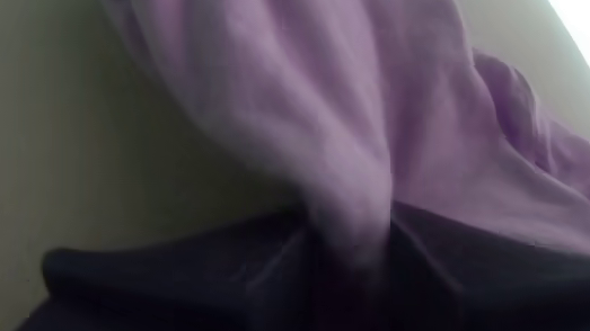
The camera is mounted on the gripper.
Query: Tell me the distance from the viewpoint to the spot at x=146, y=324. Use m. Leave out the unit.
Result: 0.045
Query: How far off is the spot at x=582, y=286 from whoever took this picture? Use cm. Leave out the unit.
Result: 3.5
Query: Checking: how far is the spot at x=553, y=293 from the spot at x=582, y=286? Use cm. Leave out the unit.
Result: 0.4
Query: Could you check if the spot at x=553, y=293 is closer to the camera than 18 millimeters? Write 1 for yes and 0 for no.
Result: 0
